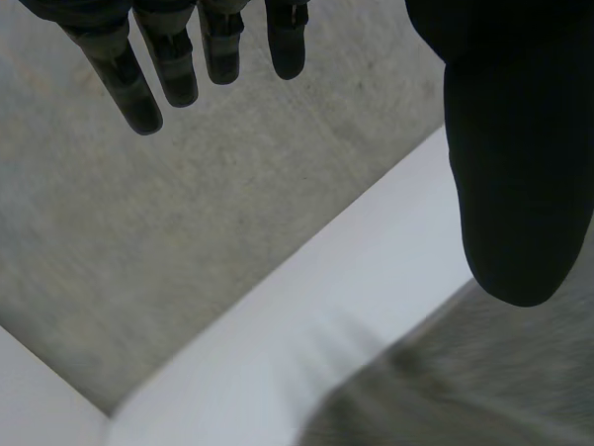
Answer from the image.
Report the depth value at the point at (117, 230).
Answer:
Somewhere near 0.587m.
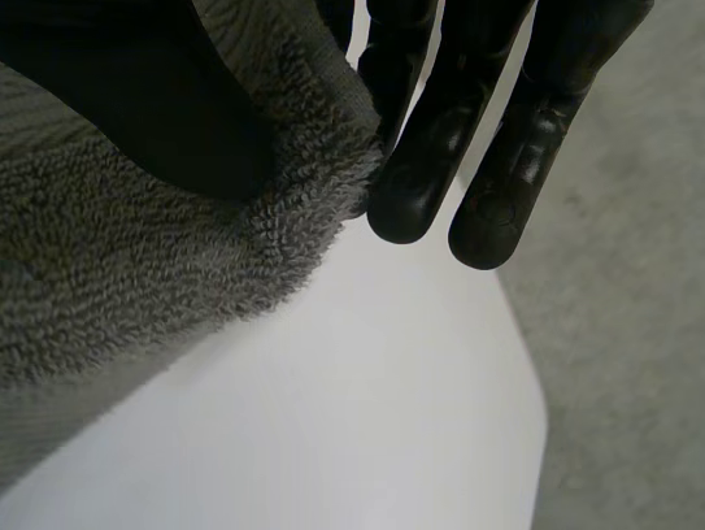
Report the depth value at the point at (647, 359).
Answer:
Somewhere near 0.575m.
